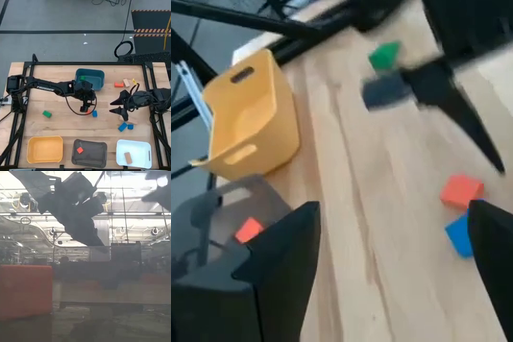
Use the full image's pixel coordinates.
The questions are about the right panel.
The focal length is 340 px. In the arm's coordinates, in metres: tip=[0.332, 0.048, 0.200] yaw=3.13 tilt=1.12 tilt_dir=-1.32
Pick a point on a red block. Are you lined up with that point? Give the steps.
Red block: at (462, 190)
Going straight down, the gripper lands at: (504, 339)
Offset right in the image ≈ -0.003 m
Offset up in the image ≈ 0.125 m
Image right, in the arm's axes = (cos(yaw), sin(yaw)) = (cos(3.13), sin(3.13)) = (-1.000, 0.012)
Image up, in the arm's axes = (-sin(yaw), cos(yaw)) = (-0.012, -1.000)
Move = offset right × image right + offset up × image up = -0.003 × (-1.000, 0.012) + 0.125 × (-0.012, -1.000) = (0.002, -0.125) m
New position = tip + move = (0.332, 0.048) + (0.002, -0.125) = (0.334, -0.077) m
Length of the move = √(0.002² + (-0.125)²) = 0.125 m
Lined up (within 0.02 m)? 0.125 ≥ 0.02, so no
